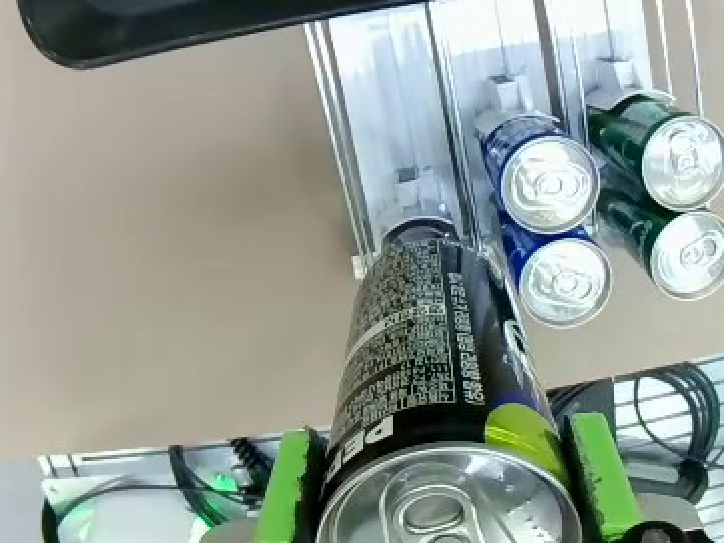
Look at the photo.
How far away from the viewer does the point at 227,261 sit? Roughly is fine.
approximately 536 mm

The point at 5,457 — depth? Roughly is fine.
approximately 612 mm

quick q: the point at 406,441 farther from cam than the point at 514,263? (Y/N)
N

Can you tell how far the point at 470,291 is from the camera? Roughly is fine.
approximately 184 mm

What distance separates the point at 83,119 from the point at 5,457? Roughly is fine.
approximately 335 mm

